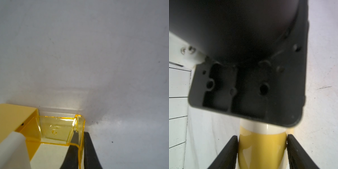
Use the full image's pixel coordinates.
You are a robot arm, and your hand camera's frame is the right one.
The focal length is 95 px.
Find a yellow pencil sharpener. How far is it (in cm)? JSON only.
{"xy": [262, 147], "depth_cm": 7.3}
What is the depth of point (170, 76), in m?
0.255
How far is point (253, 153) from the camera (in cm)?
7.4
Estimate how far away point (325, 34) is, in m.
0.123
